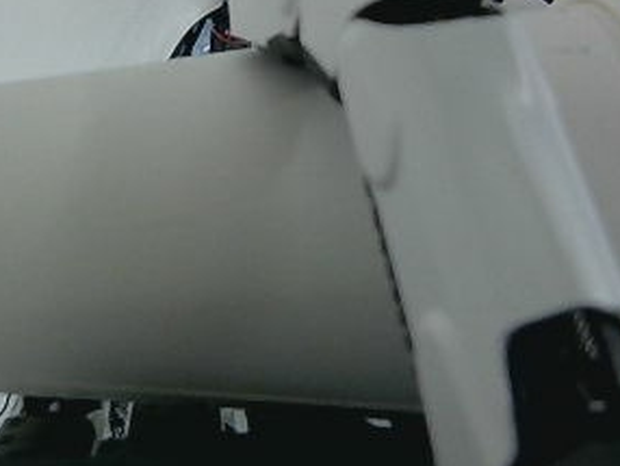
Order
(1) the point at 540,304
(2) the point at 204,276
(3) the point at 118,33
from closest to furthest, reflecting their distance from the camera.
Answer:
(1) the point at 540,304 → (2) the point at 204,276 → (3) the point at 118,33

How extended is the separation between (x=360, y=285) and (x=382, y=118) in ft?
0.11

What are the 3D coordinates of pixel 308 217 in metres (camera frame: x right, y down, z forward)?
(0.000, -0.002, 0.125)

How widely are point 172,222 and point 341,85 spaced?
33 mm

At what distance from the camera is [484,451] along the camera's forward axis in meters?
0.09

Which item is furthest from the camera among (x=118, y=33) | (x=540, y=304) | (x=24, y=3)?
(x=118, y=33)

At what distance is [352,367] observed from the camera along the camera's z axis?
0.429 feet

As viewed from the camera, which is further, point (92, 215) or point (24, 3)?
point (24, 3)

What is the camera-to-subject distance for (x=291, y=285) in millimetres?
126

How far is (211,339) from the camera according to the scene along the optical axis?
0.13 metres

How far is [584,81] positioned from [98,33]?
44.4 cm

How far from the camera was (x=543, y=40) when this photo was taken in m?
0.12

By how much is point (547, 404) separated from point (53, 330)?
0.07 metres

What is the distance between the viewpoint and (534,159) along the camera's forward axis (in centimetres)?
9.0

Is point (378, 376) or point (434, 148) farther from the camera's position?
point (378, 376)

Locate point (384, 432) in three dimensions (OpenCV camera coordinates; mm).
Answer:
(10, 27, 139)

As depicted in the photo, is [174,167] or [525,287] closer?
[525,287]

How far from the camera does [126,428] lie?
5.30 inches

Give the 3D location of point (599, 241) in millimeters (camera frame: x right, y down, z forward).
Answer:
(24, 1, 89)

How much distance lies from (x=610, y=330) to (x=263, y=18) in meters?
0.07

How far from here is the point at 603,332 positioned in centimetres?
8.4

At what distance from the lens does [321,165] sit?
126 mm
